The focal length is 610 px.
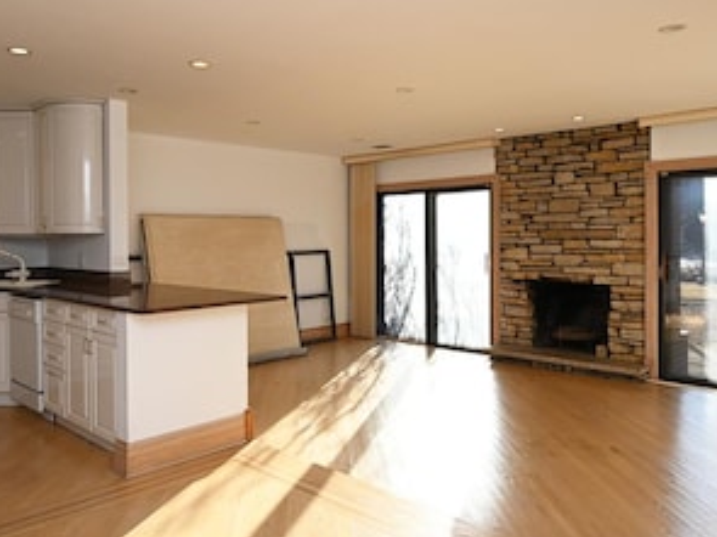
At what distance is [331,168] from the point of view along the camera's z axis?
26.8 feet

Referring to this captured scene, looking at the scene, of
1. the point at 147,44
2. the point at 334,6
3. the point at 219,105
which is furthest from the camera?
the point at 219,105

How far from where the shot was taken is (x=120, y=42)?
3.31 meters

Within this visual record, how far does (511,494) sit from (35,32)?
3560 mm

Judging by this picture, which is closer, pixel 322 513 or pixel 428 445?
pixel 322 513

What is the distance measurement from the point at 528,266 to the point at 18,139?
5.17 meters

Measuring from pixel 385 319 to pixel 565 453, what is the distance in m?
4.34

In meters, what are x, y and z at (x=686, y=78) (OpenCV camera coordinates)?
(2.28, -1.34, 4.40)

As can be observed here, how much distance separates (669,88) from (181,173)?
185 inches

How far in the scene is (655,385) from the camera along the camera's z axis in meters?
5.82

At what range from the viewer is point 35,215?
199 inches

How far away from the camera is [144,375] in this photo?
3.57 m

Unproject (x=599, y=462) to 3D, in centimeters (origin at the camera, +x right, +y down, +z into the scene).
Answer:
(142, 116, 385)

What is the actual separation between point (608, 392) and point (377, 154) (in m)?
3.87

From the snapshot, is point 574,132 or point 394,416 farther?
point 574,132

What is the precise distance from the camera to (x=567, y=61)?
12.7ft

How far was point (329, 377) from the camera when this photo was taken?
5957 mm

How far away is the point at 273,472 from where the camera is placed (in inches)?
141

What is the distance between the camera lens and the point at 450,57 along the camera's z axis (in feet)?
12.2

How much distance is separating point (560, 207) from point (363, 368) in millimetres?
2632

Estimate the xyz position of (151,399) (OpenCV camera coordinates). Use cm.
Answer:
(-124, 77, 360)

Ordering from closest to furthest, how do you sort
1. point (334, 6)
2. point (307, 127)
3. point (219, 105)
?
point (334, 6) → point (219, 105) → point (307, 127)
